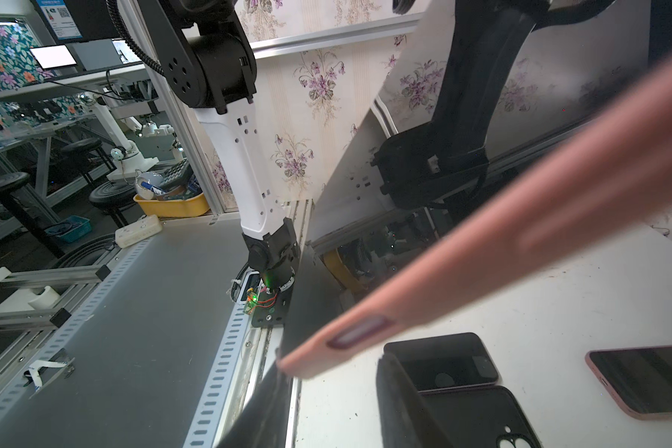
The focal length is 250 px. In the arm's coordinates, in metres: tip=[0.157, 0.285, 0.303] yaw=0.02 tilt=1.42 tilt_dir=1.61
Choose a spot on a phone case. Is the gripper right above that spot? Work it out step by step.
Phone case: at (480, 417)
Where the gripper would land: below the picture
Offset right in the picture ≈ 0.152 m
Offset up in the picture ≈ 0.076 m
Picture right, in the arm's axes = (cos(yaw), sin(yaw)) = (cos(0.02), sin(0.02)) = (1.000, 0.020)
Picture up, in the arm's axes = (-sin(yaw), cos(yaw)) = (-0.020, 1.000)
Move = offset right × picture right + offset up × picture up = 0.152 × (1.000, 0.020) + 0.076 × (-0.020, 1.000) = (0.150, 0.079) m
Goal = tip + move = (0.157, 0.285) + (0.150, 0.079) = (0.307, 0.364) m
Distance to move = √(0.150² + 0.079²) = 0.170 m
Lined up (within 0.02 m)? 0.170 ≥ 0.02, so no
